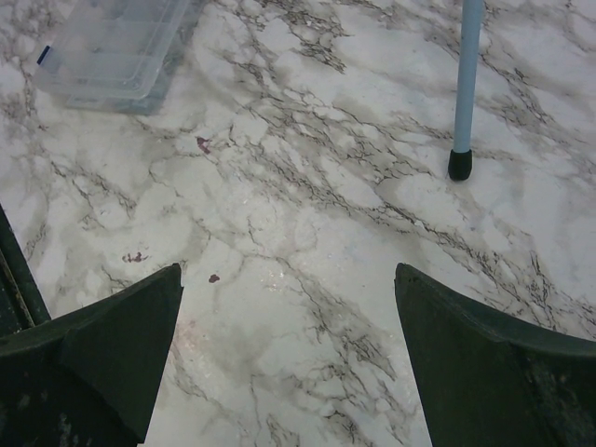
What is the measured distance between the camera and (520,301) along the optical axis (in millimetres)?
286

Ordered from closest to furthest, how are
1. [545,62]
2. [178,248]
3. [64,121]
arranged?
[178,248] < [545,62] < [64,121]

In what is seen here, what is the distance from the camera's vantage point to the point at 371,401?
0.27 meters

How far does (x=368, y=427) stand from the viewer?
266 mm

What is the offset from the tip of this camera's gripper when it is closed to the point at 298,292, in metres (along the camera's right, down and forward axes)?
(0.004, 0.037, 0.161)

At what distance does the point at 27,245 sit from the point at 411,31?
46.8 cm

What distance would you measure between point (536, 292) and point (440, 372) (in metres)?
0.24

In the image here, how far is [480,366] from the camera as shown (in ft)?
0.25

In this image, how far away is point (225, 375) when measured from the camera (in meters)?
0.29

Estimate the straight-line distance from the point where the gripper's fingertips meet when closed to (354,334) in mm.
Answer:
165

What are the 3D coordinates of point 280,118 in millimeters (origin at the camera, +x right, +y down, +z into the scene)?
(-21, -113, 383)

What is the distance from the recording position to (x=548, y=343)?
0.225 feet

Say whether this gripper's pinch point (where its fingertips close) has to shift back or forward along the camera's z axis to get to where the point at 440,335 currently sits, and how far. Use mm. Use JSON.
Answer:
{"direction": "back", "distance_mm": 49}

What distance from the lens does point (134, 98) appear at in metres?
0.38

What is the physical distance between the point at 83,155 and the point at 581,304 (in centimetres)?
49.1

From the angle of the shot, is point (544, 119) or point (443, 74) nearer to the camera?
point (544, 119)

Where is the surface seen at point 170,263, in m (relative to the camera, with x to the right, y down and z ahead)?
(-0.120, 0.034, 0.335)

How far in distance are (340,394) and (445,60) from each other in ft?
1.14

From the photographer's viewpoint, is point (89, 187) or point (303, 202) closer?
point (303, 202)

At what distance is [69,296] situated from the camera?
1.098ft

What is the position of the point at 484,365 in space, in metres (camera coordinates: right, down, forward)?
(0.038, 0.029, 0.076)

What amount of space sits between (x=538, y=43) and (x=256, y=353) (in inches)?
16.61

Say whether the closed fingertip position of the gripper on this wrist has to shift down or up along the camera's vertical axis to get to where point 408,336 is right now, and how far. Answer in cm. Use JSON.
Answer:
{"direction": "down", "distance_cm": 2.0}

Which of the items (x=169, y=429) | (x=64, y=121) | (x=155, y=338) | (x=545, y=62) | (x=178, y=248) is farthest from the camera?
(x=64, y=121)

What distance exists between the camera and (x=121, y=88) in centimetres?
37.9

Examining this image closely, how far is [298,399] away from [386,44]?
0.37m

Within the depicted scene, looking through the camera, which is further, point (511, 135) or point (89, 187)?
point (89, 187)
